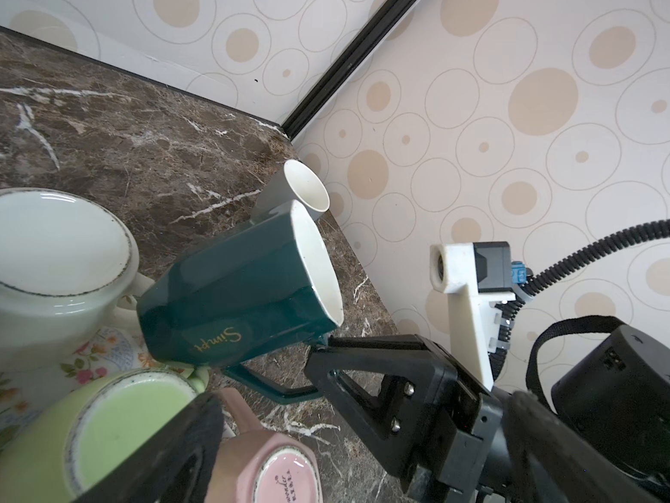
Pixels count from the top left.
What advance is still needed to bring the fingertips level with the white mug located at (44, 254), in m? Tell me briefly.
Approximately 0.078 m.
In this wrist-cam shot, is the white mug located at (44, 254) on the left or the right side of the fingers? Tell me briefly.
Left, that's it.
Is the pink mug located at (265, 469) located at the right of the gripper, in this picture? (yes/no)
no
Estimate how far from the lens the light green mug located at (84, 435) is. [m] Tell me briefly.
Looks like 0.122 m.
In the gripper frame, how far must I translate up or down so I'm aligned with the light green mug located at (84, 435), in m? Tell me briefly.
0.035 m down in the tool frame.
